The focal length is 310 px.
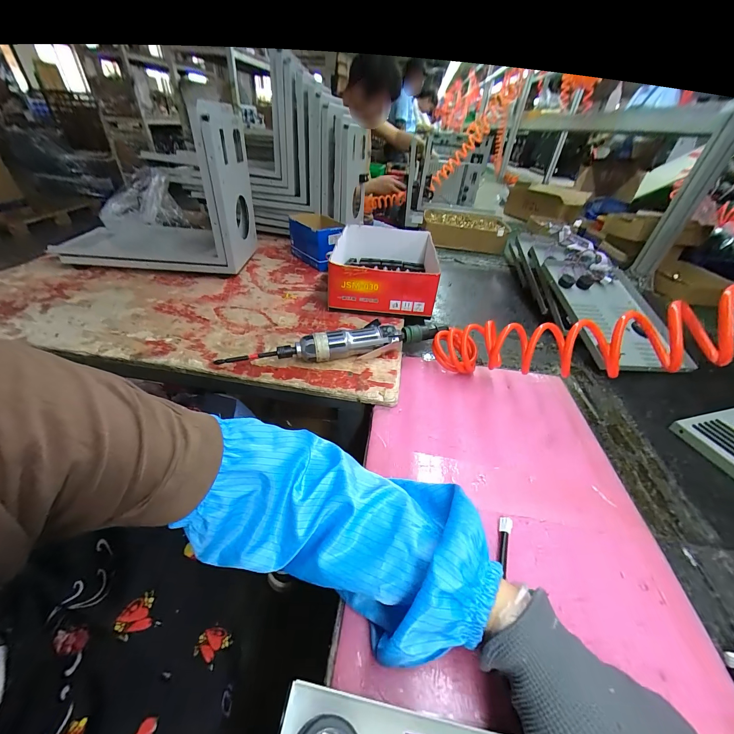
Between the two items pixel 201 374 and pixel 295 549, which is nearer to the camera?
pixel 295 549

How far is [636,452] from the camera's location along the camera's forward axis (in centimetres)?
38.9

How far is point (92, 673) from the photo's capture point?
325 millimetres

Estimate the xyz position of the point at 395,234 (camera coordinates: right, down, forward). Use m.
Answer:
(0.068, -0.313, 0.734)

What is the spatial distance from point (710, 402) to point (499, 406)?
0.341 meters

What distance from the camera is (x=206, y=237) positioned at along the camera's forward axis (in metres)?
0.813

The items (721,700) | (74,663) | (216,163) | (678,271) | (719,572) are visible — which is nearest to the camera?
(721,700)

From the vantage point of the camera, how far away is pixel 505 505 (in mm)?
312

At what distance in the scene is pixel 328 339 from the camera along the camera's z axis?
17.45 inches

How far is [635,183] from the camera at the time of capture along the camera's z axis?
4.410 feet

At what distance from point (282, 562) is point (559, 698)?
0.187m

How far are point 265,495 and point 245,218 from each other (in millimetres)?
732

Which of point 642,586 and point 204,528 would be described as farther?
point 642,586

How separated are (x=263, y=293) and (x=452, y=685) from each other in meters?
0.637

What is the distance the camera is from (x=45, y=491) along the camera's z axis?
153 millimetres

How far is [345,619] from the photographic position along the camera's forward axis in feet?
0.770

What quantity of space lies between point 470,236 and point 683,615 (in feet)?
3.251

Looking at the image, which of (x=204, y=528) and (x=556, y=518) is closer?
(x=204, y=528)

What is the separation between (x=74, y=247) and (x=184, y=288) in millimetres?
419

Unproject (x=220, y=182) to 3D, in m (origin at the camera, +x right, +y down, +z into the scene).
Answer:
(-0.287, -0.361, 0.606)

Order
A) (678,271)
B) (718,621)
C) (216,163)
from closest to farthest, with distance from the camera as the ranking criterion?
(718,621) < (216,163) < (678,271)

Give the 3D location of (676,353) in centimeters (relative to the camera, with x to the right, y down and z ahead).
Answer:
(29.1, -1.3, 29.1)

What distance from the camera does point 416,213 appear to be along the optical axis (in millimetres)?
1314
